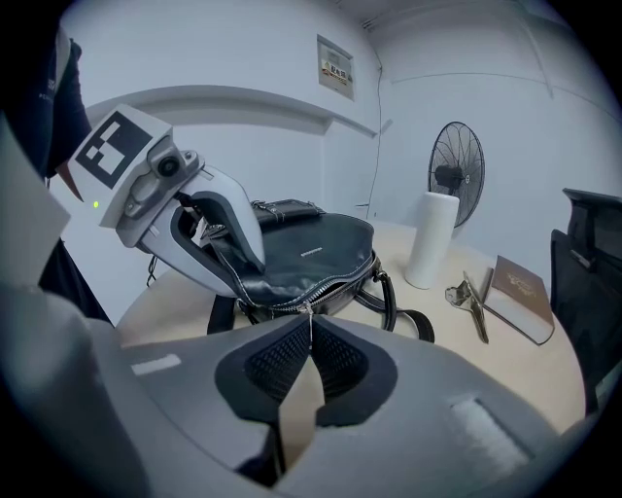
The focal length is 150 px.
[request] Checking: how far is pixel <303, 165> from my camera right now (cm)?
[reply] 105.5
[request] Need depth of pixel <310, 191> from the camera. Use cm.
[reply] 117.3
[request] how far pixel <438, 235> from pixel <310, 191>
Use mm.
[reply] 1087
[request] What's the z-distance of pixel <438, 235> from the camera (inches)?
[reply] 7.6
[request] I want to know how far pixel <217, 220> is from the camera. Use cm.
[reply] 14.2
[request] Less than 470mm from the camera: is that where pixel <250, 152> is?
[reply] nope
